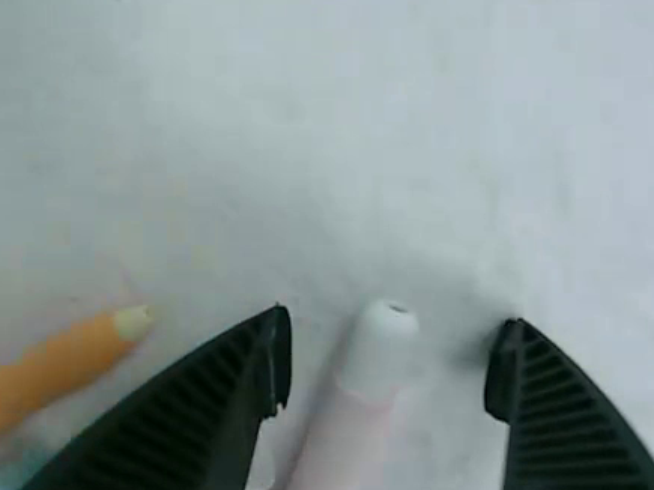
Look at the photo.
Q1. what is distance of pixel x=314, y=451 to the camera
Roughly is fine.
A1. 0.15 m.

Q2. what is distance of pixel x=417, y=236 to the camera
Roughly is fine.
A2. 0.14 m.

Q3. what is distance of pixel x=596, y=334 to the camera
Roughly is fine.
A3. 0.14 m.

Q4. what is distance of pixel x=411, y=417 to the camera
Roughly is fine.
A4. 0.15 m.

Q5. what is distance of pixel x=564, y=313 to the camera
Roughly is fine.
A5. 0.14 m.

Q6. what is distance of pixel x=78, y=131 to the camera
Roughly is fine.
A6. 0.14 m.

